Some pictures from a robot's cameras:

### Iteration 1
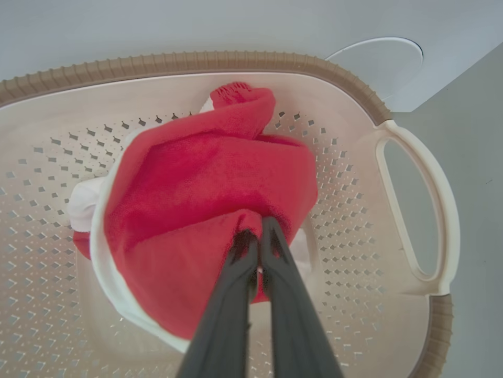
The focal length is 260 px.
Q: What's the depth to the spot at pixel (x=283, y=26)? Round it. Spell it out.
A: seventeen centimetres
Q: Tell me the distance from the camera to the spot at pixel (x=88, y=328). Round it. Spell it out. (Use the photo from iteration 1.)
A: twenty-three centimetres

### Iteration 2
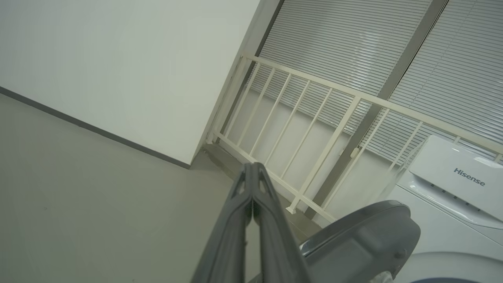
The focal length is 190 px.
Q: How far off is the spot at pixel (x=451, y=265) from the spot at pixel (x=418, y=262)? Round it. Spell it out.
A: six centimetres
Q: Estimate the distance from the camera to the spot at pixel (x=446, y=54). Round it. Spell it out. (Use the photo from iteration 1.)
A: twenty-one centimetres
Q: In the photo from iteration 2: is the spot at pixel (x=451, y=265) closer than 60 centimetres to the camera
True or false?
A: true
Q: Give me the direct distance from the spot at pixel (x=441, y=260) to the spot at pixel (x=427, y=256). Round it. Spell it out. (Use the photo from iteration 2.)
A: two centimetres
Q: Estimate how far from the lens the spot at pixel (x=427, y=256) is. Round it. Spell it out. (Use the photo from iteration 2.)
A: thirty-seven centimetres
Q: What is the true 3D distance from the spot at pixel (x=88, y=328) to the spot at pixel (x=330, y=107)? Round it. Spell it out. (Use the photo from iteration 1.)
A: twenty-seven centimetres
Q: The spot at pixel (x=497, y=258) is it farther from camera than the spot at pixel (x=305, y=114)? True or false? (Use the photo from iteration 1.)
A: true
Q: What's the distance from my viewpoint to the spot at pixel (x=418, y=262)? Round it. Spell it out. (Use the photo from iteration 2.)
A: thirty-eight centimetres
